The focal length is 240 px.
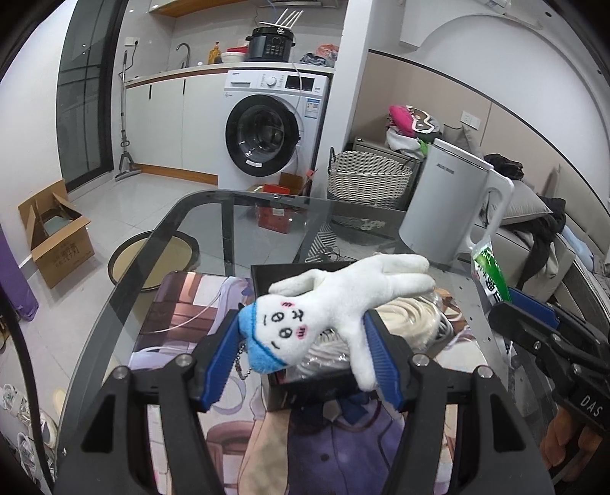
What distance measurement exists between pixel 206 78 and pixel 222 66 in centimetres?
15.6

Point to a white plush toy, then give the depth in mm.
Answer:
(335, 305), 115 mm

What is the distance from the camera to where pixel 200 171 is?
1.581 meters

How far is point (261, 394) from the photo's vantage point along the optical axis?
0.186m

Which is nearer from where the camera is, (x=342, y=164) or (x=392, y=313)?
(x=392, y=313)

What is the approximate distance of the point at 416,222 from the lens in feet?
1.404

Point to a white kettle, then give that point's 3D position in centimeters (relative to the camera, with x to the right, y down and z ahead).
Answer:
(446, 213), at (26.6, -7.3, 37.3)

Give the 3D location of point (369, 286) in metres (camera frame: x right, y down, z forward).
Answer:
(0.036, 0.018, 0.121)

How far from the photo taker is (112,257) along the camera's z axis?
0.480 meters

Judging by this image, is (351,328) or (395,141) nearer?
(351,328)

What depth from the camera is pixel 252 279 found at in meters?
0.206

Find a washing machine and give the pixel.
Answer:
(267, 130)

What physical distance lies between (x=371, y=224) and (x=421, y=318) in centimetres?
37.5

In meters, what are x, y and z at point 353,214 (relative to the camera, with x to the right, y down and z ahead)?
(0.120, -0.092, 0.543)

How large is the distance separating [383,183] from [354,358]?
1.040 metres

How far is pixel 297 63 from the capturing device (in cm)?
98.9

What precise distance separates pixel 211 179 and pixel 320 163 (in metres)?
0.859

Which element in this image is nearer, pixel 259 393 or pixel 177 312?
pixel 259 393

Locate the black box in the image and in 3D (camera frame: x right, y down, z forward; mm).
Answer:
[274, 272], at (-27, 19, 223)

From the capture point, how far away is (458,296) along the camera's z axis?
0.342 m

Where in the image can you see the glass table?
(213, 229)

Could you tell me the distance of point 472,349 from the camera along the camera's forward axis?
249mm

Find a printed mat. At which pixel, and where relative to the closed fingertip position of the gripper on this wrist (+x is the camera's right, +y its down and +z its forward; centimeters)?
[183,316], offset (-13.8, 3.8, 10.6)
